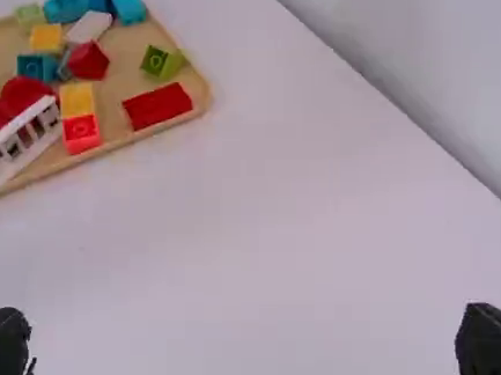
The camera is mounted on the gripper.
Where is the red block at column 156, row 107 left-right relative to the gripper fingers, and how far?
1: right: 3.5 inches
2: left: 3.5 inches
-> 2
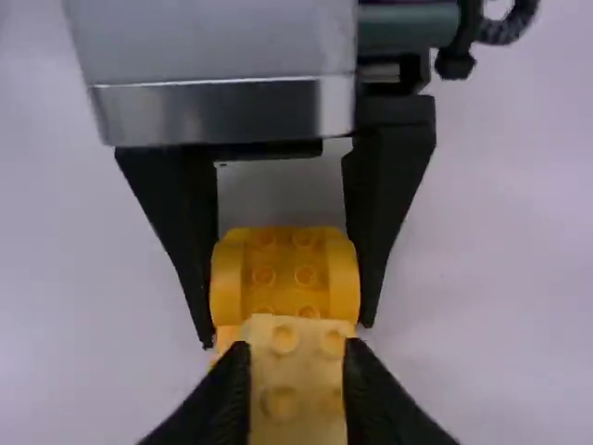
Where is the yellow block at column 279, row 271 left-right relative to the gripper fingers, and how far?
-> left: 0.3 inches
